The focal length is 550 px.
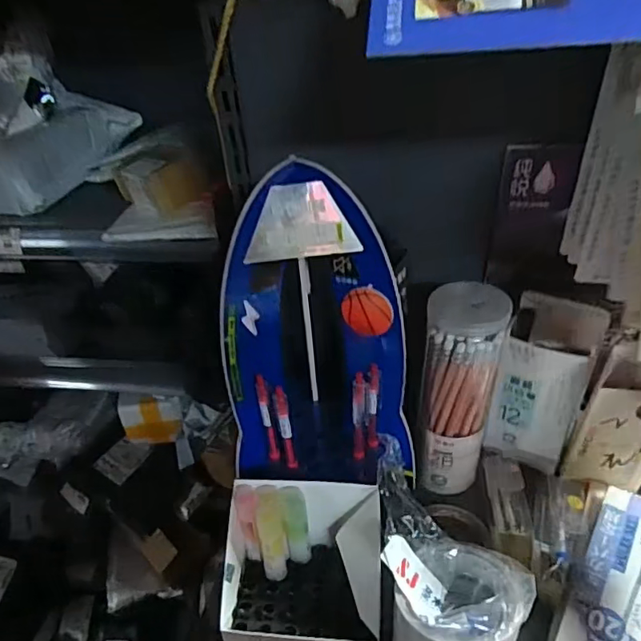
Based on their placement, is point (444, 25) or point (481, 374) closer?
point (444, 25)

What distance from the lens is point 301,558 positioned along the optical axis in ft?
1.57

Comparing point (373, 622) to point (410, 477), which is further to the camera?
point (410, 477)

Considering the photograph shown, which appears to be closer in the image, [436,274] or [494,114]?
[494,114]

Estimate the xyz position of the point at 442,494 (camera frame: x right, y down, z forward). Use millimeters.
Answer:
(125, 181, 538)

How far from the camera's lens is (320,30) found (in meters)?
0.46

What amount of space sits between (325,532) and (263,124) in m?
0.36

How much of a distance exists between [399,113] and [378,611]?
0.40m

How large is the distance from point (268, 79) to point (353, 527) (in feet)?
1.22

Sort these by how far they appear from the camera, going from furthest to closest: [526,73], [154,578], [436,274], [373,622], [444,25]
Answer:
[154,578]
[436,274]
[526,73]
[373,622]
[444,25]

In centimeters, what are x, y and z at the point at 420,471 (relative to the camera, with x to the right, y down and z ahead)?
(10.3, 15.8, 54.5)

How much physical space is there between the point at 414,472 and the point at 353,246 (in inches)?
9.55

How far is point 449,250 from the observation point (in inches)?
20.19

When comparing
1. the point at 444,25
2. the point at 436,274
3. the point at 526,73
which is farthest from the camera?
the point at 436,274

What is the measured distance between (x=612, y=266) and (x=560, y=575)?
259 millimetres

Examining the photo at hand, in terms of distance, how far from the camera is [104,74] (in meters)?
1.00

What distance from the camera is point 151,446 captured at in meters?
1.14

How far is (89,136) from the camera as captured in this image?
37.84 inches

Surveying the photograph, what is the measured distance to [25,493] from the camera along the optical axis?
1188mm

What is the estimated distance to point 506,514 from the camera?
1.682ft

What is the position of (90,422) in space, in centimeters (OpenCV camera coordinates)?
(-54.5, 25.0, 126.6)

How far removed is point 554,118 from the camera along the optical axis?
0.46m

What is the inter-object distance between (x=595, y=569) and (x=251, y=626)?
29.8 centimetres
